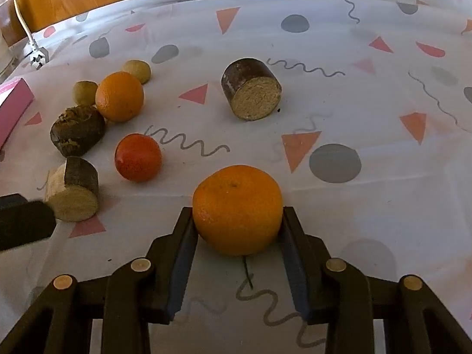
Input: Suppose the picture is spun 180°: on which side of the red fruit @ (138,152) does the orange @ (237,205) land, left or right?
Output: Left.
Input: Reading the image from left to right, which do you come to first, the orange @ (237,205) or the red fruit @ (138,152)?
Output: The red fruit.
